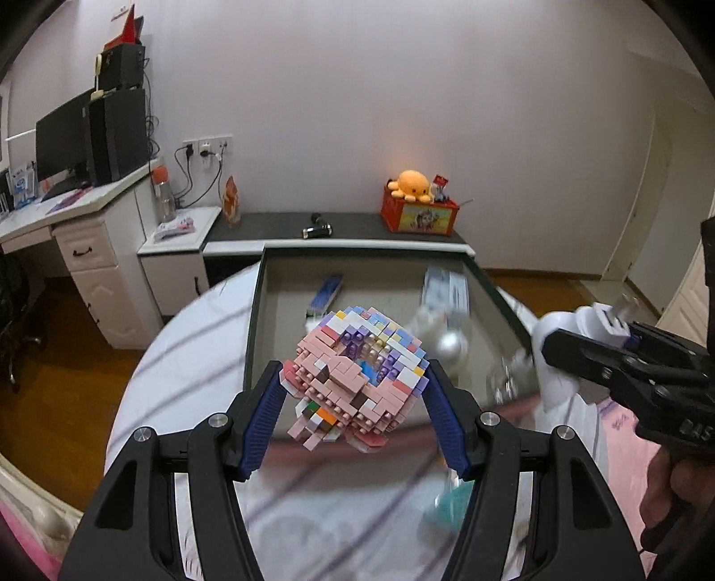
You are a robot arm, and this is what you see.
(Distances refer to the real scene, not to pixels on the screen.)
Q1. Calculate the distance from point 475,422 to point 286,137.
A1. about 127.5 centimeters

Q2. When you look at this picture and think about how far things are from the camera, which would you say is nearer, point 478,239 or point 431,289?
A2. point 431,289

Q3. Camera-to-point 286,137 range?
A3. about 106.3 centimeters

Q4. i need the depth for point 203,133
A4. about 95.4 centimeters

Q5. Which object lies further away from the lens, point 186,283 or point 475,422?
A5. point 186,283

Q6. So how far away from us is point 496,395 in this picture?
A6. about 23.5 centimeters

